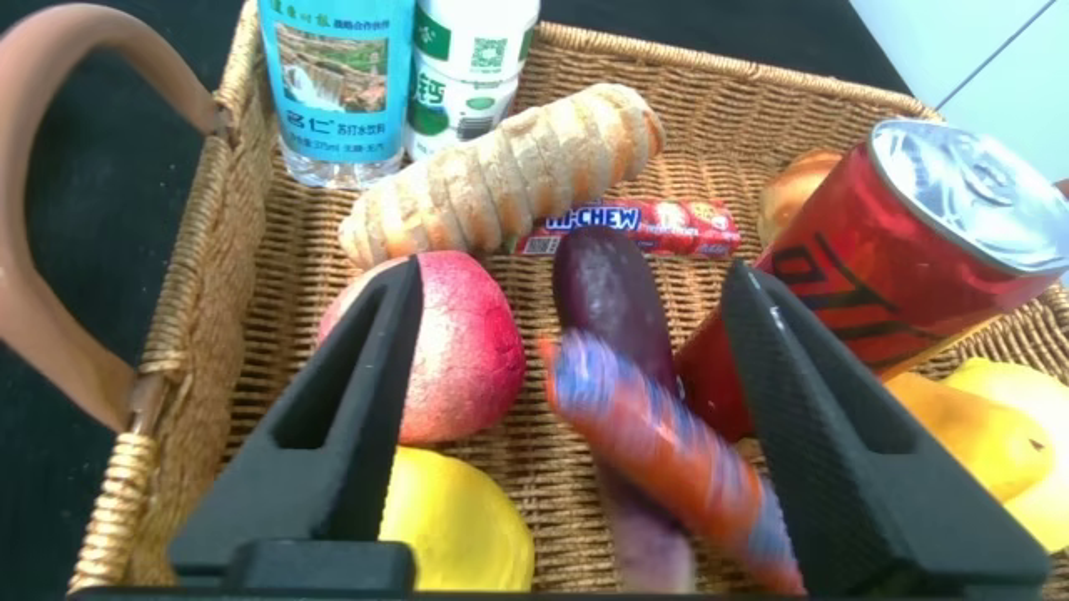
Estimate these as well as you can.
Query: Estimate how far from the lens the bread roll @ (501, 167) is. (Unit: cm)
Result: 21.4
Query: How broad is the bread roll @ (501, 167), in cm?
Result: 4.2
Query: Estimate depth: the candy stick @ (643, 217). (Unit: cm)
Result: 28.2
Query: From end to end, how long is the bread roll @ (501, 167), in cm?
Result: 14.0
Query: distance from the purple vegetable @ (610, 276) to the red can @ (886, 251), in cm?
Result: 10.6
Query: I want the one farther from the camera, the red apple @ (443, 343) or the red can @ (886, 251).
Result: red apple
